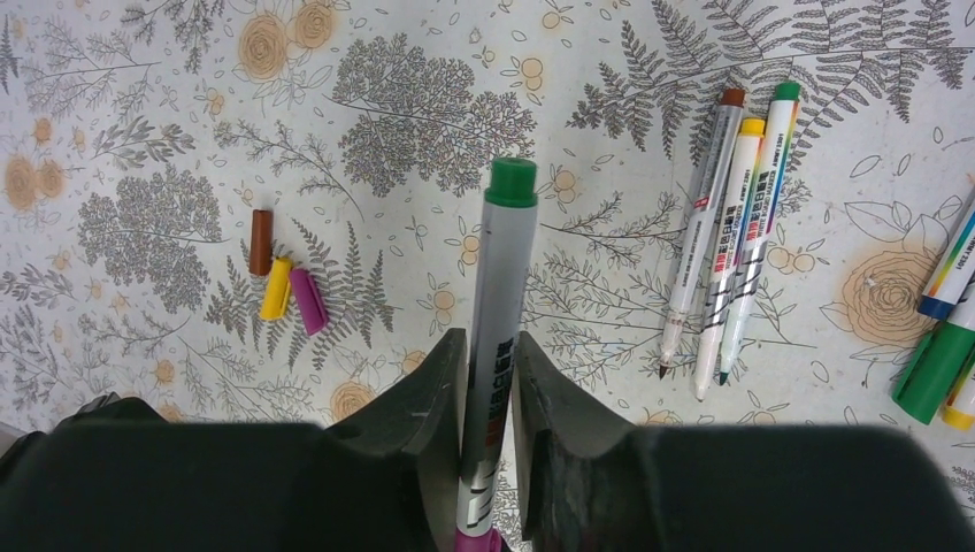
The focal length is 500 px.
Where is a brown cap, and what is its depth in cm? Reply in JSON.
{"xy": [262, 223], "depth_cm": 31.6}
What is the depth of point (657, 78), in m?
0.23
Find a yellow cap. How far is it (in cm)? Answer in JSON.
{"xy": [753, 125], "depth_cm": 21.3}
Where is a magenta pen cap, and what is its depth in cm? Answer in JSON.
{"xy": [302, 282], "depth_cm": 30.9}
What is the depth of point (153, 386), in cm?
38.1
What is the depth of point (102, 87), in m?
0.36
